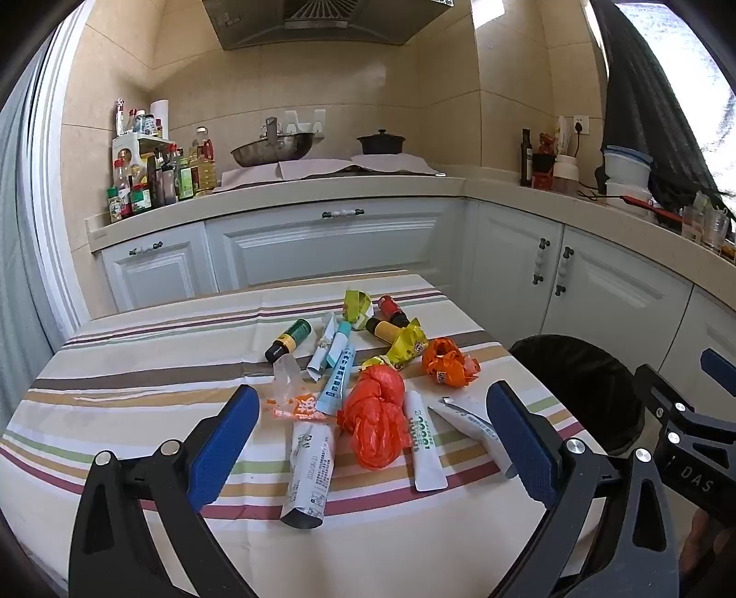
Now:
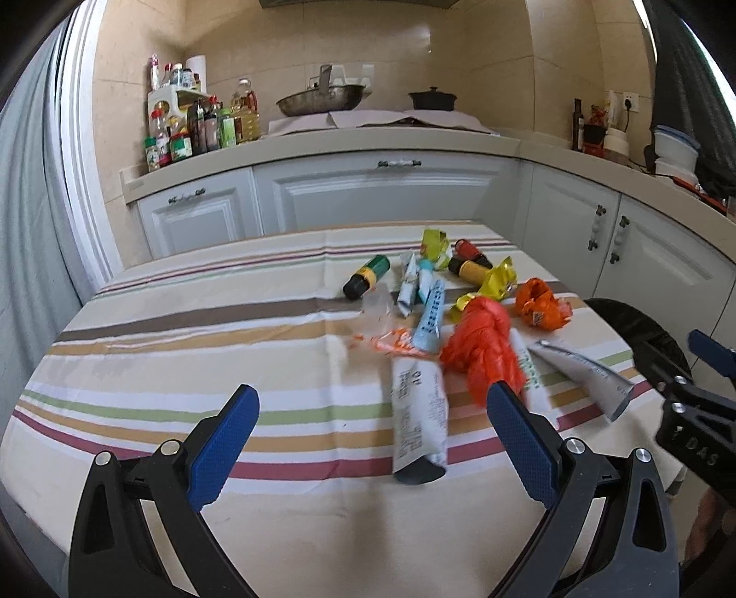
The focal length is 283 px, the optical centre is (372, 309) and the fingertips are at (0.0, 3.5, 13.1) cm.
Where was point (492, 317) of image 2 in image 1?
[380, 386]
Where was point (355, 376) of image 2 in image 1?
[265, 435]
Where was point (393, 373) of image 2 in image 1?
[293, 435]
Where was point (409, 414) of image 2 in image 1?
[294, 473]
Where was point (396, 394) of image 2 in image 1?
[293, 453]
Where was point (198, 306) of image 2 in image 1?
[149, 366]
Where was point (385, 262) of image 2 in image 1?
[305, 326]
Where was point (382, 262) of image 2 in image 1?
[302, 327]
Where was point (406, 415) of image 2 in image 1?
[293, 473]
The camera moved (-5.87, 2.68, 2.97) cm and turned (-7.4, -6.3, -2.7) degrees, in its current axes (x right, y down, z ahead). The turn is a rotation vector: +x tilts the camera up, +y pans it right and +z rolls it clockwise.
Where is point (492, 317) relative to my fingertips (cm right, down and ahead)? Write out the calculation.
In image 1: (380, 386)
Lens distortion: too large to triangulate
Depth by eye ≈ 18.8 cm
Right of the camera ≈ 8.6 cm
Down from the camera ≈ 0.6 cm
From the fingertips = (right, down, depth) - fingertips = (8.6, 0.6, 18.8) - (0.0, 3.5, 13.1) = (8.6, -2.9, 5.7) cm
Is that point where the fingertips would close? no
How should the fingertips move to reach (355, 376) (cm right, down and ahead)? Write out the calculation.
In image 1: (265, 435)
Lens distortion: too large to triangulate
Depth by eye ≈ 20.1 cm
Right of the camera = (x - centre x) · depth / focal length = (355 - 372) · 20.1 / 283 = -1.2 cm
Down from the camera = (y - centre y) · depth / focal length = (376 - 309) · 20.1 / 283 = 4.8 cm
From the fingertips = (right, down, depth) - fingertips = (-1.2, 4.8, 20.1) - (0.0, 3.5, 13.1) = (-1.2, 1.3, 7.0) cm
Is that point where the fingertips would close? no
